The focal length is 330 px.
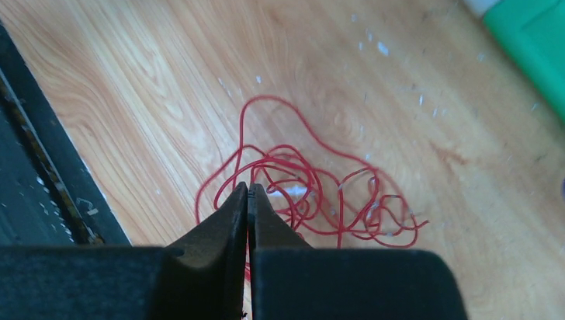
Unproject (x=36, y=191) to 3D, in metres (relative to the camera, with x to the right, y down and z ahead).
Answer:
(-0.189, 0.024, 0.244)

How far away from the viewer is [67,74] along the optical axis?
0.784 feet

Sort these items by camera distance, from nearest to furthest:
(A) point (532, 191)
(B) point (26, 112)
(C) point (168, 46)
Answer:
(A) point (532, 191) → (C) point (168, 46) → (B) point (26, 112)

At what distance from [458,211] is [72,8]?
300mm

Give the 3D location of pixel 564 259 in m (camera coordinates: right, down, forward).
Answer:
(0.152, 0.053, 0.190)

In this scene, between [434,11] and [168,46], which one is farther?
[168,46]

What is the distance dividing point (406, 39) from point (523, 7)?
5.9cm

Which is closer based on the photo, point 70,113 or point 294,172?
point 294,172

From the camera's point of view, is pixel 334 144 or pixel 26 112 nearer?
pixel 334 144

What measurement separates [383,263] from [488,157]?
0.194 meters

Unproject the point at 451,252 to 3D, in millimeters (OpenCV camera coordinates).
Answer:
(97, 53, 198)

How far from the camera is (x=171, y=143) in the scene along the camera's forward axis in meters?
0.225

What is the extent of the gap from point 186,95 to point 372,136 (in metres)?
0.125

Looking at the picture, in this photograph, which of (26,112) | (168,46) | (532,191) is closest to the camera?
(532,191)

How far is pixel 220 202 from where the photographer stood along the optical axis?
0.220 metres

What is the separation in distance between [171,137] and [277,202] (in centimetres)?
8.5

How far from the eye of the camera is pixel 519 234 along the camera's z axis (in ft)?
0.633

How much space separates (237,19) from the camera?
0.218m

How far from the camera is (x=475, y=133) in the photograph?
0.643 ft

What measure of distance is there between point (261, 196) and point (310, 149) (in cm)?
9.3

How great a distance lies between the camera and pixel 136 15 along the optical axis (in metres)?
0.230

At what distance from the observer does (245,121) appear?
8.56 inches

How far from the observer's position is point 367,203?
0.206 m
